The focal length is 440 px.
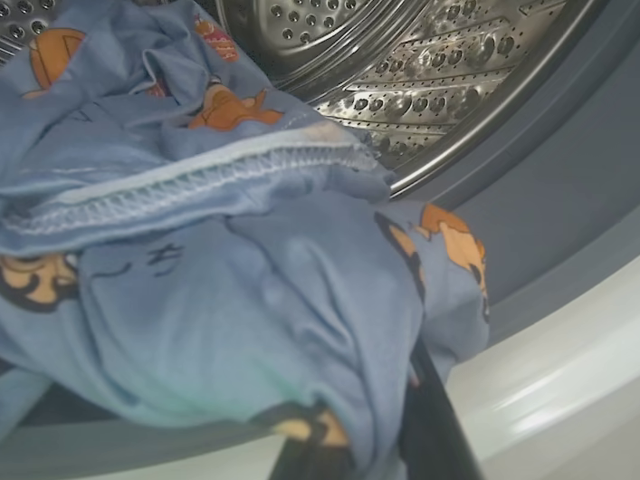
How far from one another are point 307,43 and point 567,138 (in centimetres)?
29.2

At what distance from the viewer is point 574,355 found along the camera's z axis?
18.4 cm

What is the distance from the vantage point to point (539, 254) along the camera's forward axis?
0.139 m

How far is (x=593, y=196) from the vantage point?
0.133 m

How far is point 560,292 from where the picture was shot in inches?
5.35

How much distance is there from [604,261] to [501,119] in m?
0.074

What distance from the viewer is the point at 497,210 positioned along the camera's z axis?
159 millimetres

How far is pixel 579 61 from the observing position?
5.96 inches

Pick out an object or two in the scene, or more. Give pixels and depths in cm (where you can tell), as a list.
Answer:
- clothes [198, 295]
- grey gasket [606, 168]: 13.2 cm
- drum [389, 14]

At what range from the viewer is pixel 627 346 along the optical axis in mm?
179

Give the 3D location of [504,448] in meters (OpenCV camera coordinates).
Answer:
(0.093, 0.106, 0.204)

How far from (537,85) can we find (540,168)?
0.037 metres

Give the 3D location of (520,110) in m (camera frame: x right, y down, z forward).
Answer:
(0.079, -0.051, 0.168)

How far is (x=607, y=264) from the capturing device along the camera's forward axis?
0.427ft
